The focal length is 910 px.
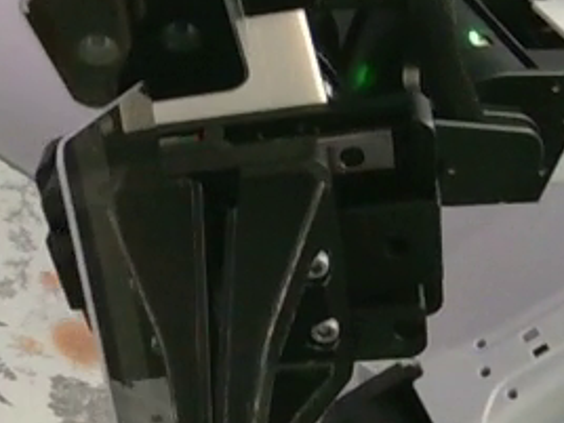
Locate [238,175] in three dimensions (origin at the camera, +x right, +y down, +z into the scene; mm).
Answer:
(-11, -8, 215)

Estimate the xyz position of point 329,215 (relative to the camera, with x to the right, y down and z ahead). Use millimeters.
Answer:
(10, 1, 212)

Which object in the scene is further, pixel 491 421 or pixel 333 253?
pixel 491 421

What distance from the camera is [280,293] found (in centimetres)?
19.5

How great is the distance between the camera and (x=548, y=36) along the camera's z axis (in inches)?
13.18

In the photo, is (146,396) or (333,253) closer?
(146,396)

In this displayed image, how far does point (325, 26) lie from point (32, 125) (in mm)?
547

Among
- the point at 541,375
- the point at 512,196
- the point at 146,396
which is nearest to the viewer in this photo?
the point at 146,396

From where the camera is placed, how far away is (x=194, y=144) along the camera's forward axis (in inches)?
8.75

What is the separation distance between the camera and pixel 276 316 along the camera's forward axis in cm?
19.3

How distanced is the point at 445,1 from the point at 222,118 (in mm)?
103

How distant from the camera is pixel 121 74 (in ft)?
0.665

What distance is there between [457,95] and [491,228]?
53.6 centimetres

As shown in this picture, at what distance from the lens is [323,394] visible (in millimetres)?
224

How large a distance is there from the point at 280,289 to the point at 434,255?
0.061 meters

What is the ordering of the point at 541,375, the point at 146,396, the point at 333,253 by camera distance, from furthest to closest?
the point at 541,375 > the point at 333,253 > the point at 146,396

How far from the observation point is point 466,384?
50.4cm

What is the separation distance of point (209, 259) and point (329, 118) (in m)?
0.048

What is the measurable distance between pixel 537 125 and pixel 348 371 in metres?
0.129

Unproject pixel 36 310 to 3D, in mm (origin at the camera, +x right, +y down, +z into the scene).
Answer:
(-170, 68, 611)

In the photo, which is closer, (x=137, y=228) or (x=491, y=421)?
(x=137, y=228)

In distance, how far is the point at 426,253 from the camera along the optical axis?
0.242 meters

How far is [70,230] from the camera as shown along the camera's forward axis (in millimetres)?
225
